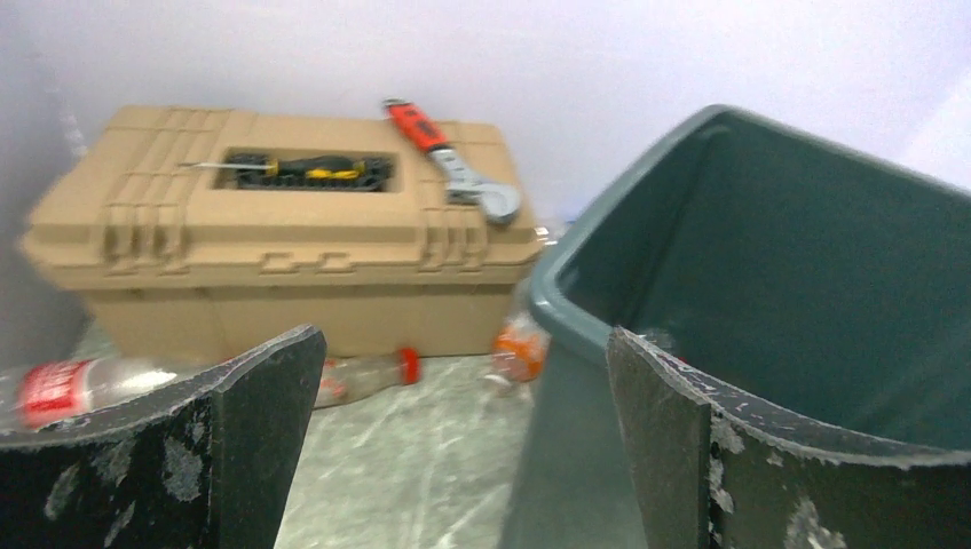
How far is the bin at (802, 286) from the end effector fingertips, in inches? Just the number.
=> 15.5
how far till the fingertips are even with the red-capped bottle
[inches] Just the number.
=> 7.0
How far should you strafe to line up with the red-capped bottle, in inches? Just the number. Use signs: + is right.
=> -4.8
